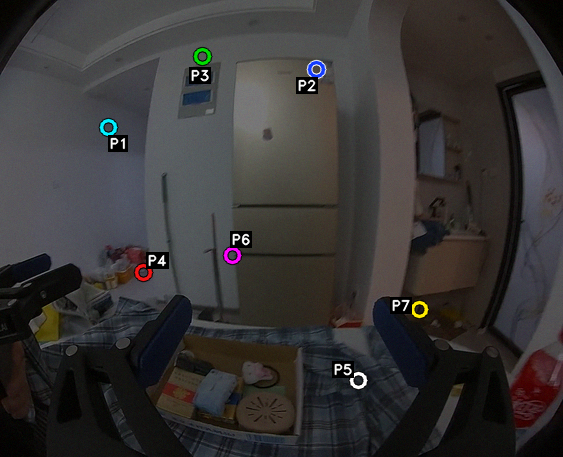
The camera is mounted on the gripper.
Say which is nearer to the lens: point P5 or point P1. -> point P5
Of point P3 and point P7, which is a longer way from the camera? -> point P7
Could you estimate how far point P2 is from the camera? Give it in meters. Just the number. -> 0.89
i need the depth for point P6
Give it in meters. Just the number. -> 1.64
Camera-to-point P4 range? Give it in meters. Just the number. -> 2.48
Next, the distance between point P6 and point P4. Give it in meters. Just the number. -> 1.74
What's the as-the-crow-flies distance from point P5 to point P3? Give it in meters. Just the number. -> 2.21
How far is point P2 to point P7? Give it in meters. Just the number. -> 2.09
